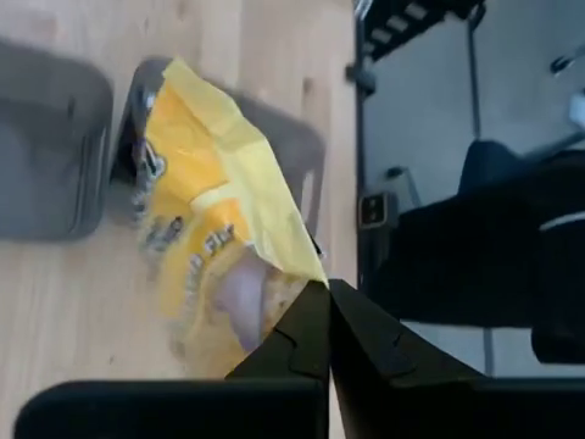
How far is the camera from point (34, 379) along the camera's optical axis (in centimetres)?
30.9

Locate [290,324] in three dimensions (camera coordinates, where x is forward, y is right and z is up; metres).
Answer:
(0.076, 0.000, -0.020)

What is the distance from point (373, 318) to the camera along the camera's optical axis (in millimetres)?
79

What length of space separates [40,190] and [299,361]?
0.349 metres

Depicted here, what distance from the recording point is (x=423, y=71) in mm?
2127

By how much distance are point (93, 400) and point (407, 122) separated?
2.101m

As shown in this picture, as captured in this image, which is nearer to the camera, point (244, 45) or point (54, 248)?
point (54, 248)

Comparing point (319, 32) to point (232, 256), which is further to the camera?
point (319, 32)

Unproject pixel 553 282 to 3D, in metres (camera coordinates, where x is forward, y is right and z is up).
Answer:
(0.733, 0.485, -0.116)

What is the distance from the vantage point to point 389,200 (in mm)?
508

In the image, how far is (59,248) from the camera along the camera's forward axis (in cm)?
33.4

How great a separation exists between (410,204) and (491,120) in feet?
3.483

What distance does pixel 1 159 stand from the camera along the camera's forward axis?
12.59 inches

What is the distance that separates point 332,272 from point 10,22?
1.356ft

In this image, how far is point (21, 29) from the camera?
1.131ft

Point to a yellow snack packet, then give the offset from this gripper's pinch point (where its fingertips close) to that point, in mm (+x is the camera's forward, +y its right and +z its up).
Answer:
(212, 232), offset (8, -32, 16)

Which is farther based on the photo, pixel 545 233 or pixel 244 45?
pixel 545 233

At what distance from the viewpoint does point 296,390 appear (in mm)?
34
